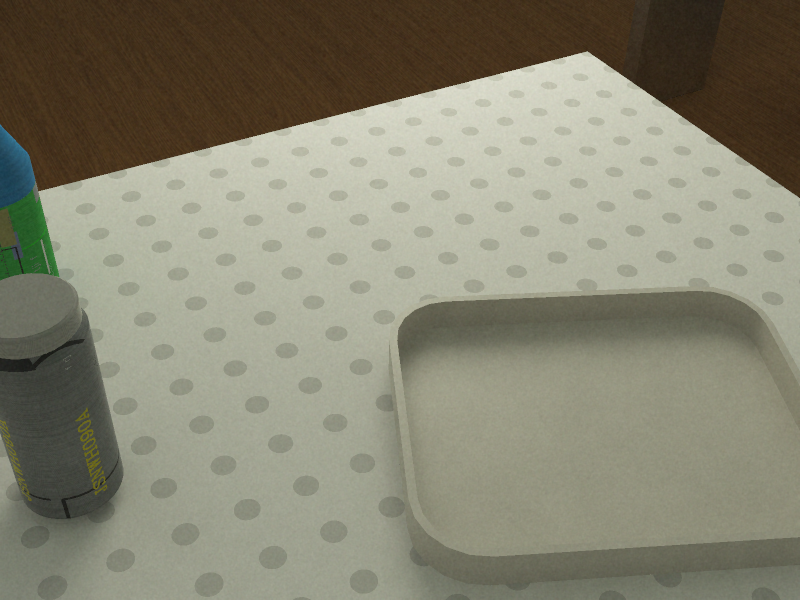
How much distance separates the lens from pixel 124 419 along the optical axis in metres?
0.689

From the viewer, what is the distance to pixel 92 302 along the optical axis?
0.779m

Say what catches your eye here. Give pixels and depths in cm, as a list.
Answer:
- jar [54,400]: 55.7 cm

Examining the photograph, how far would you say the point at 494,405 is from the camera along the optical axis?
702 millimetres

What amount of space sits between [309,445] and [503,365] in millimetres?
153

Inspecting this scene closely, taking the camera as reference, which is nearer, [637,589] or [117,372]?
[637,589]

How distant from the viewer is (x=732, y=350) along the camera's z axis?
749 mm

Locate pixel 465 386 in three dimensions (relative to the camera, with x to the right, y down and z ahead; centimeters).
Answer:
(4.6, 6.0, 71.5)

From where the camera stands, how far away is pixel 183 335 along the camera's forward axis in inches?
29.65

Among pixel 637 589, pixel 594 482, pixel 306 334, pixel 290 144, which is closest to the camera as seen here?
pixel 637 589

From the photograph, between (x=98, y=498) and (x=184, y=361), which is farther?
(x=184, y=361)

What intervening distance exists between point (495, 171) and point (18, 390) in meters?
0.507

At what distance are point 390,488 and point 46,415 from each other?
0.703ft

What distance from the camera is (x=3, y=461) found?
0.659 metres

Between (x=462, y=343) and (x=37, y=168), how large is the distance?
1.567m

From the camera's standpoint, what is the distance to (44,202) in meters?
0.877

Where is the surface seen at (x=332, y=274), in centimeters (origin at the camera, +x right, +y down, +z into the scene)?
(-5.3, -2.0, 81.1)

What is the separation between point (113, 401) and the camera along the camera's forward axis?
70.1cm
